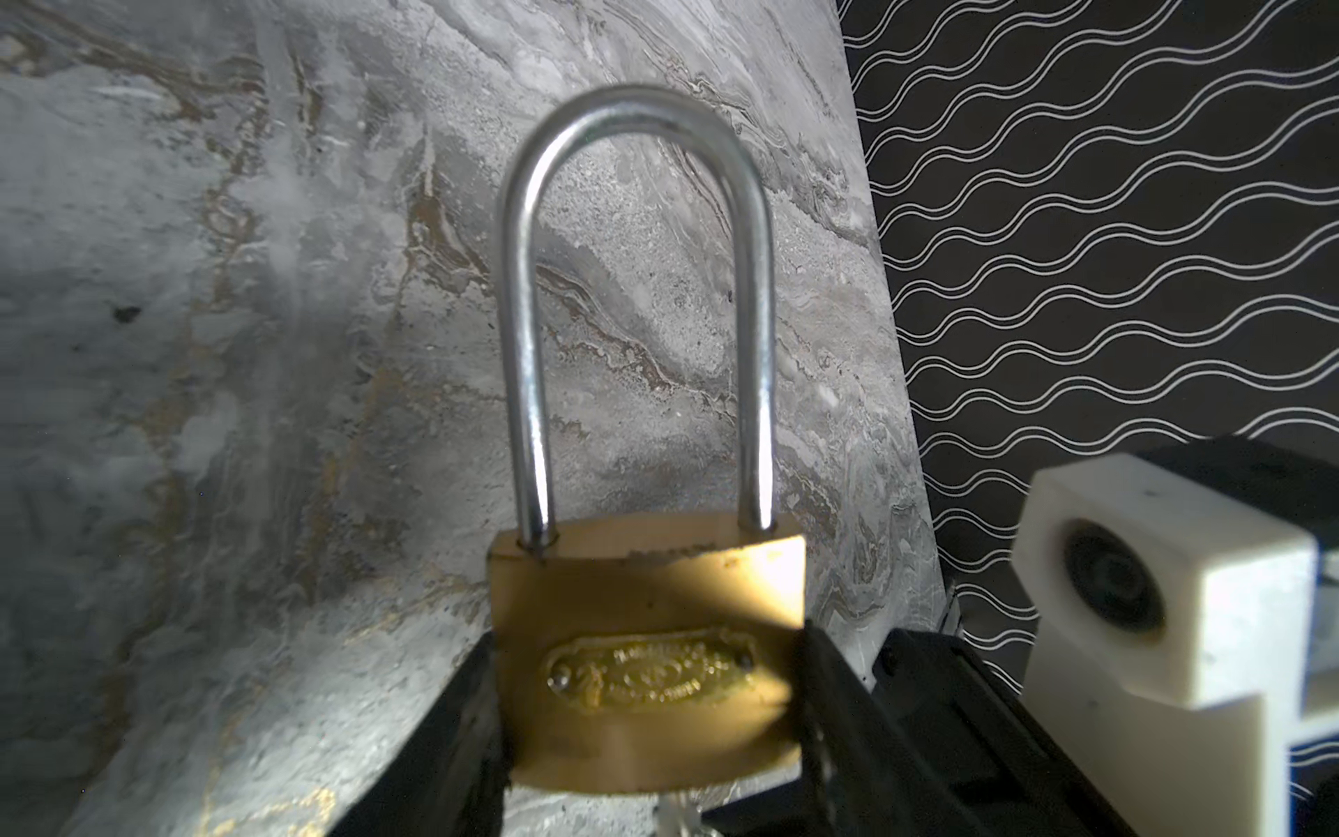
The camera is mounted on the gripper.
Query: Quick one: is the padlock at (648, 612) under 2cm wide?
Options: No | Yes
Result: No
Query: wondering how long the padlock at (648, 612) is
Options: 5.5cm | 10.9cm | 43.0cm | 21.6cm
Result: 10.9cm
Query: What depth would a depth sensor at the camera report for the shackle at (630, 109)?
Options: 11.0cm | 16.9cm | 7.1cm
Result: 7.1cm
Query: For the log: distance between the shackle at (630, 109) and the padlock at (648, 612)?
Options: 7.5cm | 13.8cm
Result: 7.5cm
